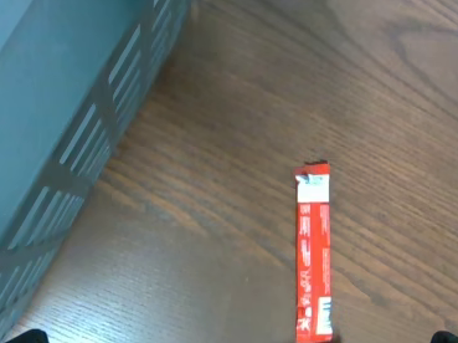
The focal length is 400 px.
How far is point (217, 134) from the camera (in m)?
0.354
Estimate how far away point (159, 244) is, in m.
0.340
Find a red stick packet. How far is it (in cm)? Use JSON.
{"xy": [314, 328], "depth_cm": 35.1}
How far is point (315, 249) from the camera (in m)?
0.354
